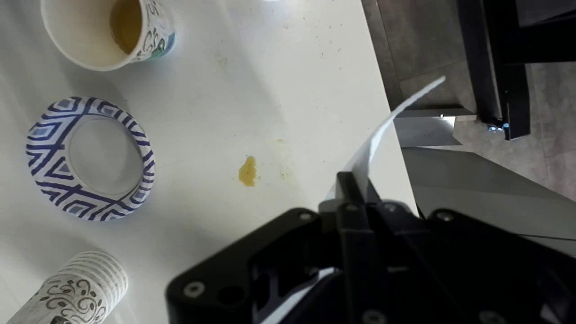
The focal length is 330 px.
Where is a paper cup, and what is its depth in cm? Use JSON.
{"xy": [77, 18], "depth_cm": 29.9}
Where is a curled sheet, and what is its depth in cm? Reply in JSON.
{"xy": [357, 165], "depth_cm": 16.4}
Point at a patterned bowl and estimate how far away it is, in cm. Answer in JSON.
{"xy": [96, 203], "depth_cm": 41.7}
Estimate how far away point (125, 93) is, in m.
0.40
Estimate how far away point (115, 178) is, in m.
0.42
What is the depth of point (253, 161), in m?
0.42
